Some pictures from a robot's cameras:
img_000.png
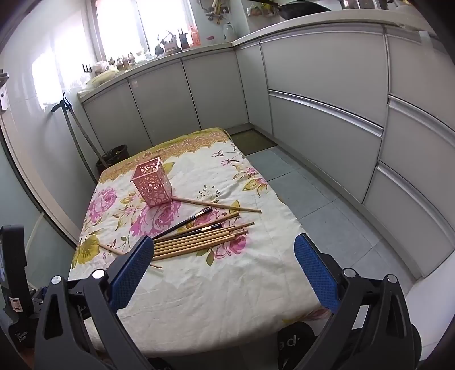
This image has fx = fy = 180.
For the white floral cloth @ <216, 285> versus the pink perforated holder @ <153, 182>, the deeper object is the pink perforated holder.
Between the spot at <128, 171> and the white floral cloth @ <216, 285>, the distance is 0.584 metres.
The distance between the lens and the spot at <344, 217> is 0.619 metres.
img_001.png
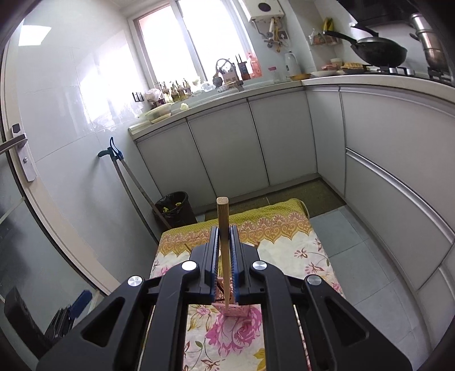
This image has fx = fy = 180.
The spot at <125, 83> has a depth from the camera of 1.047 metres.
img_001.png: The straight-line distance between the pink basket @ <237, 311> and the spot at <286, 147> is 1.058 metres.
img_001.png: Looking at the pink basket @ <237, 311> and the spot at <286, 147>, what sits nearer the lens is the pink basket @ <237, 311>.
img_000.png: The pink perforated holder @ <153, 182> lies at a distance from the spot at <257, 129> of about 1.140 metres.
